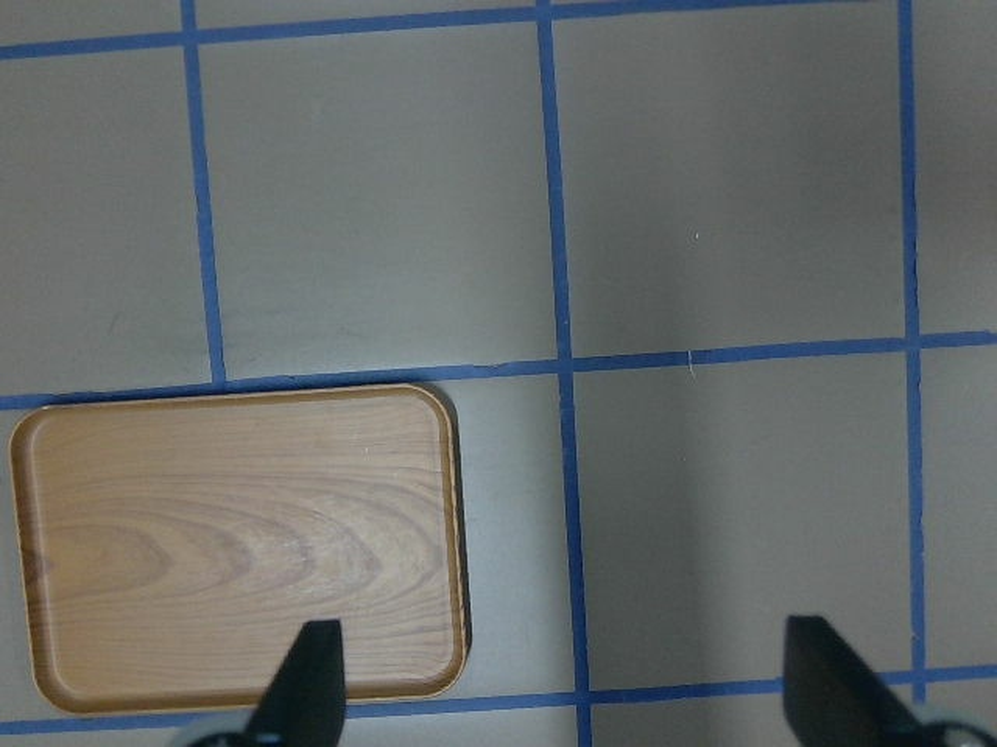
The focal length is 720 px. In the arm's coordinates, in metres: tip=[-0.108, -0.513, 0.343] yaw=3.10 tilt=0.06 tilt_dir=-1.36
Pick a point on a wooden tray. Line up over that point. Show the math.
Wooden tray: at (236, 545)
Where the gripper would land: (527, 431)
Gap right in the image ≈ -0.209 m
Gap up in the image ≈ -0.079 m
Image right, in the arm's axes = (cos(yaw), sin(yaw)) = (cos(3.10), sin(3.10)) = (-0.999, 0.042)
Image up, in the arm's axes = (-sin(yaw), cos(yaw)) = (-0.042, -0.999)
Move = gap right × image right + gap up × image up = -0.209 × (-0.999, 0.042) + (-0.079) × (-0.042, -0.999) = (0.212, 0.070) m
New position = tip + move = (-0.108, -0.513) + (0.212, 0.070) = (0.104, -0.443) m
Distance to move = √(0.212² + 0.070²) = 0.223 m
Lined up before moving (within 0.02 m)? 0.223 ≥ 0.02, so no
